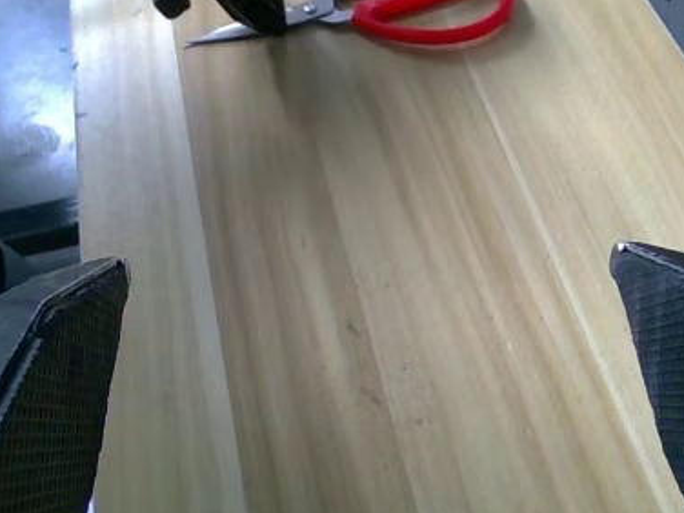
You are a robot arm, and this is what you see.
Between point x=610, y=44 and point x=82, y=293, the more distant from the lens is point x=610, y=44.
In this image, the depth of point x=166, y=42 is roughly 35 cm.
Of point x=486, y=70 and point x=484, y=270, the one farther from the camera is point x=486, y=70.
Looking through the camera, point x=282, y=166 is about 31 cm away.
